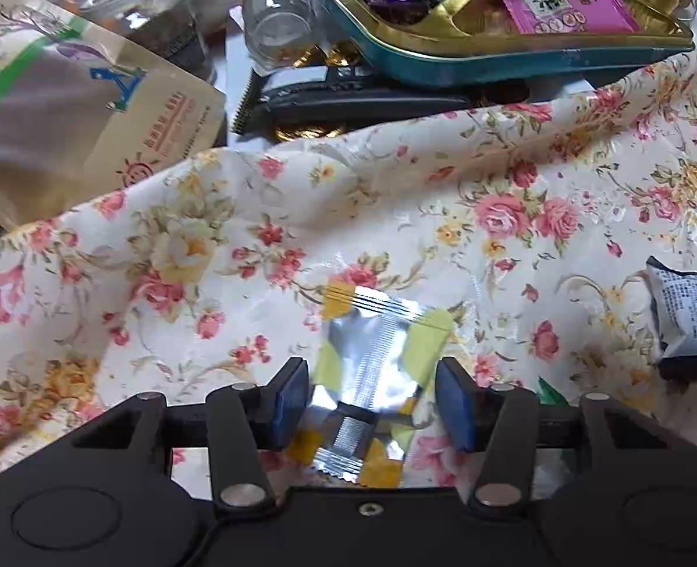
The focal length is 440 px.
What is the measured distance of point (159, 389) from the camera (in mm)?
178

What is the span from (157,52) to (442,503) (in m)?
0.289

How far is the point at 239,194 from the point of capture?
0.591ft

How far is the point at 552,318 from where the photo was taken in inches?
6.82

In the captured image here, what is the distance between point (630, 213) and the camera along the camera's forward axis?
19.4cm

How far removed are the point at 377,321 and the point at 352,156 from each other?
0.069 m

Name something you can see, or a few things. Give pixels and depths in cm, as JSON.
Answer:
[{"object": "foil packet", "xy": [369, 352], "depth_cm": 17.4}, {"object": "floral cloth", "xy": [573, 189], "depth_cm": 20.6}, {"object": "dark packet", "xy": [691, 320], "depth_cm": 14.1}]

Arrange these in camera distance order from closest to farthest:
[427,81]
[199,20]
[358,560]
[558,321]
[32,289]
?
[358,560]
[32,289]
[558,321]
[427,81]
[199,20]

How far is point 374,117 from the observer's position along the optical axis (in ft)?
0.710

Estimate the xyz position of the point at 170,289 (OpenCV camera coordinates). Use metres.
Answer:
(-0.079, 0.003, 0.182)

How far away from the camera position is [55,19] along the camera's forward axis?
19.1cm

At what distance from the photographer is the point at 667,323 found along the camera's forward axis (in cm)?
15.3

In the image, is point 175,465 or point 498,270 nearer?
point 175,465

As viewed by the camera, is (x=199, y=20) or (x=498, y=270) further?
(x=199, y=20)

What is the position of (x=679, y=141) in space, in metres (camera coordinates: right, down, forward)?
(0.220, -0.093, 0.216)

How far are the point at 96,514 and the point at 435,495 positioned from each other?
0.053m

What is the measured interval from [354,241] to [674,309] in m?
0.151

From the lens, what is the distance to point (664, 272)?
0.160 metres
